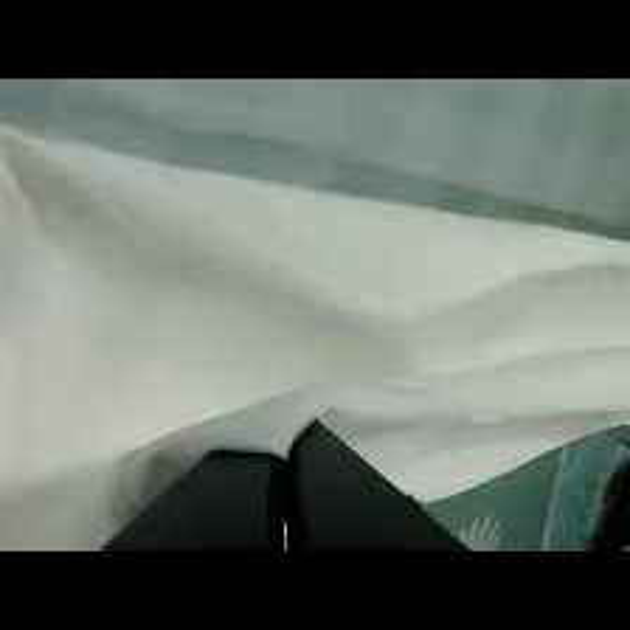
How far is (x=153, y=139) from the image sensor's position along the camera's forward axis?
0.214 m

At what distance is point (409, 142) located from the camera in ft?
0.986

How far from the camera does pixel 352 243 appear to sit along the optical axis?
29.6 centimetres

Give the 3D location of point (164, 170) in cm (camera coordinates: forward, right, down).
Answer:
(22.0, -4.2, -5.1)

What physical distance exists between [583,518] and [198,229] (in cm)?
58.5

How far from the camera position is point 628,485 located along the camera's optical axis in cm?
73.6

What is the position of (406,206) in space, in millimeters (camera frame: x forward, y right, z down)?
(314, 52, -55)

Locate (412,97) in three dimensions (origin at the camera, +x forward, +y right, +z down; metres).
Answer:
(0.291, 0.051, -0.099)

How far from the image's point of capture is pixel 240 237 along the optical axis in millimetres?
250

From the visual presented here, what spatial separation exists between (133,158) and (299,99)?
2.82 inches

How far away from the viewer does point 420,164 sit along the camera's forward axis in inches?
12.22

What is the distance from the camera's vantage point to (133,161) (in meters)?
0.212

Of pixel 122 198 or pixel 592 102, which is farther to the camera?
pixel 592 102

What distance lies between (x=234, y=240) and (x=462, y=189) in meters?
0.146

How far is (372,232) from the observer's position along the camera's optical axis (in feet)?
0.994

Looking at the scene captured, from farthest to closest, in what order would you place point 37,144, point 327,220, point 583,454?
point 583,454 → point 327,220 → point 37,144

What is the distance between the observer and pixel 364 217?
0.971ft

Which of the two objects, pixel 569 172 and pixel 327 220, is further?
pixel 569 172

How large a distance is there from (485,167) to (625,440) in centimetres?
44.9

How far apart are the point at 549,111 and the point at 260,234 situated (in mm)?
211

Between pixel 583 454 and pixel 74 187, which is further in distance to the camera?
pixel 583 454

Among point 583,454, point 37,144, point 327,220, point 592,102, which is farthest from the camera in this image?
point 583,454
